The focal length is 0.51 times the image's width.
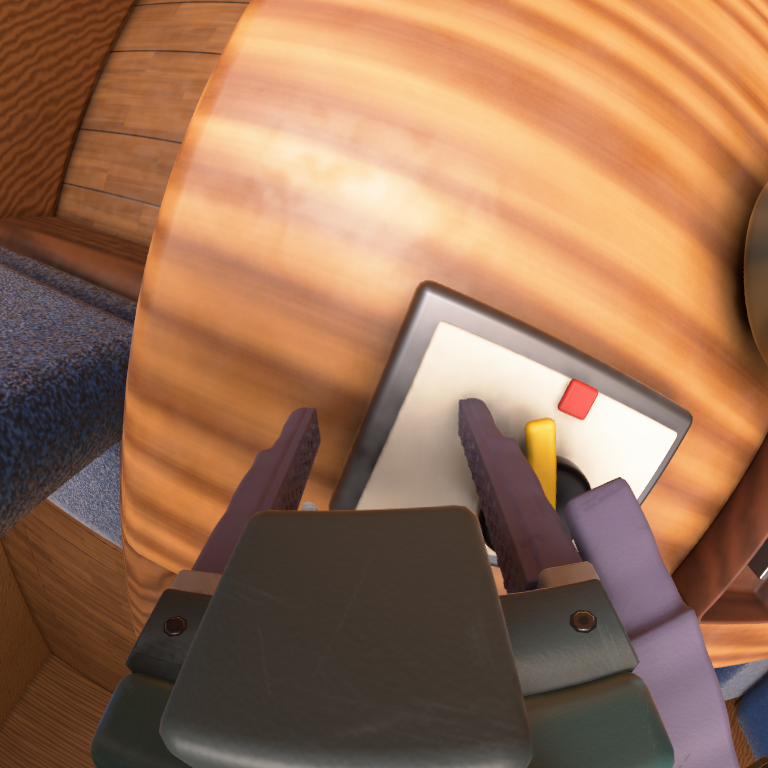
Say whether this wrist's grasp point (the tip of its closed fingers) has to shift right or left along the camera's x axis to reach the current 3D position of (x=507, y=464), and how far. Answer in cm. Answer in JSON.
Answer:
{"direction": "right", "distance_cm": 3.5}

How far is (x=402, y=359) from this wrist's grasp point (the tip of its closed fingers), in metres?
0.027

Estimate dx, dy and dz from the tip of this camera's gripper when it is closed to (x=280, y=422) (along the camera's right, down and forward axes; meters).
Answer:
(-0.057, 0.005, 0.035)

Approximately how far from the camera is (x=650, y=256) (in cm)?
16.1

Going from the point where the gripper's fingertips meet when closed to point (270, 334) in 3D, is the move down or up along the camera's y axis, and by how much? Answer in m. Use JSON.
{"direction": "up", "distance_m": 0.041}

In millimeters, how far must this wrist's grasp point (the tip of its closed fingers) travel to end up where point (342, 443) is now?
46

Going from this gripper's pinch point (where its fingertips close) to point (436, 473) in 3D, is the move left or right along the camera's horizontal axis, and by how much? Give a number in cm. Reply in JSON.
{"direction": "right", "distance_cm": 2.3}

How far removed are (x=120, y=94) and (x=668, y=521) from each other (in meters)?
1.444

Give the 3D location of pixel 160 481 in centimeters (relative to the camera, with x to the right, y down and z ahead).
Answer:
(-14.8, 6.5, 22.4)

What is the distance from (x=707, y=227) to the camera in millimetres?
151

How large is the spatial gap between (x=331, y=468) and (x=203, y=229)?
145 millimetres

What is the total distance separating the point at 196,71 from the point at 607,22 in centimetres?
106.3

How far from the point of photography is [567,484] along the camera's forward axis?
14.6 cm

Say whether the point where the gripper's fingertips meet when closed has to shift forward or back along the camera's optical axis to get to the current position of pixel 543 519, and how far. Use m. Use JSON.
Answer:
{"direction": "back", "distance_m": 0.082}

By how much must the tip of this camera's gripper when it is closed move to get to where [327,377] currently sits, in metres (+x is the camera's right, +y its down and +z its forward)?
(-0.030, -0.019, 0.025)

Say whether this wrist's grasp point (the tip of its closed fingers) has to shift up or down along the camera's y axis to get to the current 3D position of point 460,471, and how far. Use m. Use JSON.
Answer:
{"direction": "down", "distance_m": 0.025}

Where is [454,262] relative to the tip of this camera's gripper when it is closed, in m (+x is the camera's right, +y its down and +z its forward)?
(0.031, -0.072, 0.003)

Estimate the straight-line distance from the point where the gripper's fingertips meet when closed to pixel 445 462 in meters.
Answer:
0.034

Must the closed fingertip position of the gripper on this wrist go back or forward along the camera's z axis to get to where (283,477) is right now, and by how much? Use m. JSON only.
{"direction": "back", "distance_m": 0.053}

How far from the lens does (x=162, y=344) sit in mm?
193
